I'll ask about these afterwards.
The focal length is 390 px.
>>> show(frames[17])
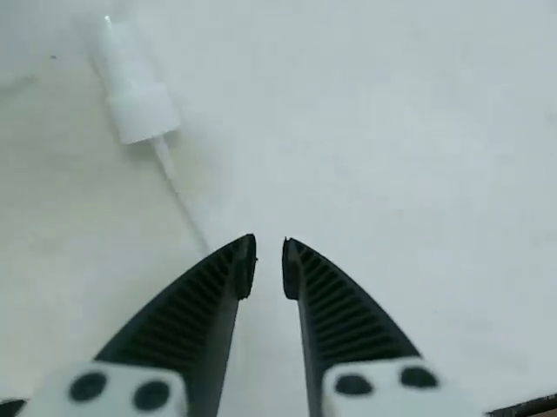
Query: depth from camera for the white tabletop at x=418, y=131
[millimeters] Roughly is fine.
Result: 170
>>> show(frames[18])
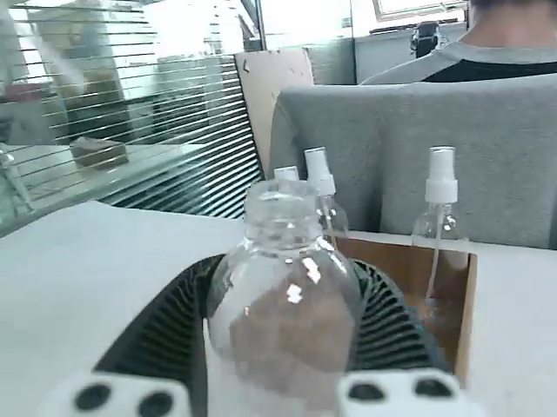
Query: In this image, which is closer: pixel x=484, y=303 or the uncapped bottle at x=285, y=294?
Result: uncapped bottle at x=285, y=294
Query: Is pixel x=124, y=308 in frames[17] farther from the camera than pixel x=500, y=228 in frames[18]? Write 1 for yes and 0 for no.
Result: 0
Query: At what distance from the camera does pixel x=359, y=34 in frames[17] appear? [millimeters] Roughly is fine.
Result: 157
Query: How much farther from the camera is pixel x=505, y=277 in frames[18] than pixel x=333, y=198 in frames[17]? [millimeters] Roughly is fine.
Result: 231
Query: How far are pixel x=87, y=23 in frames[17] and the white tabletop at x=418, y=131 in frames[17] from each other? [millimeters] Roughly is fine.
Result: 138
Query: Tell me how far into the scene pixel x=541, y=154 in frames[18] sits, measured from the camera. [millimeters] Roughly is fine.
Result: 426
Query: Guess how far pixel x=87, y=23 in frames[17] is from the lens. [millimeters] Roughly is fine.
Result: 147
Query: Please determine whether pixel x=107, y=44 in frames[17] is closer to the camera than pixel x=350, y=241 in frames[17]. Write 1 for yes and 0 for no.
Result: 1
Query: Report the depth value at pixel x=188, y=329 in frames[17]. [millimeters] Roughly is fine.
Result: 94
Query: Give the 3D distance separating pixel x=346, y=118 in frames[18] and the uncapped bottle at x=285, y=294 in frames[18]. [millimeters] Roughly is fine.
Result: 439
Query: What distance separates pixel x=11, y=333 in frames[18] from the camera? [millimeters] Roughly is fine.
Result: 396
